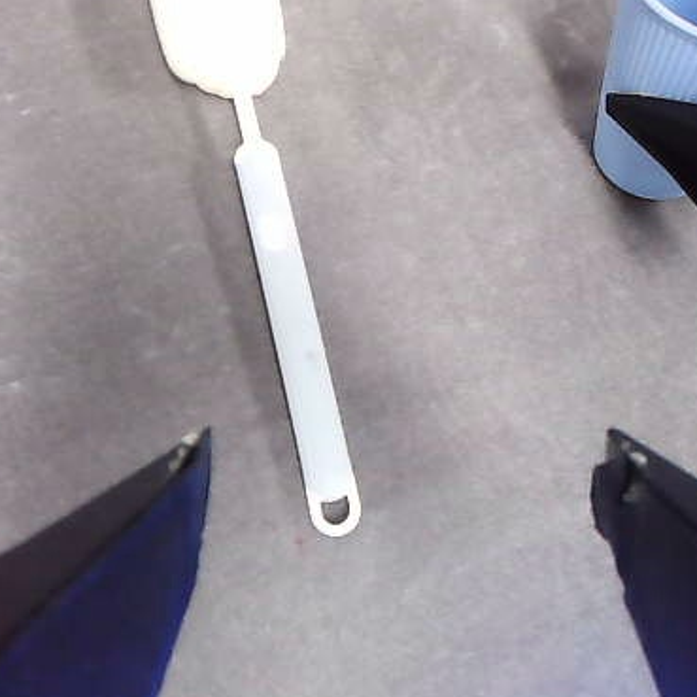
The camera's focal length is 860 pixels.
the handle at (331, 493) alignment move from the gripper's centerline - Left 3cm and down 11cm
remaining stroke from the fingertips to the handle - 16cm
